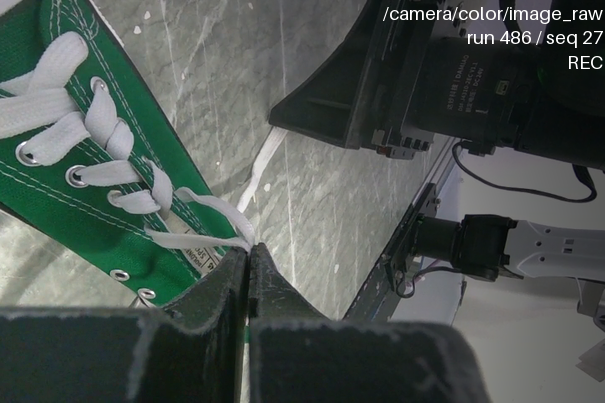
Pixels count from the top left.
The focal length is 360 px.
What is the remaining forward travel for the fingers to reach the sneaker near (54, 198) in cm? Estimated 0.5 cm.
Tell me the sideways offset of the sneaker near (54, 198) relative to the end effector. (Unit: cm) For the sneaker near (54, 198): 7.3 cm to the left.
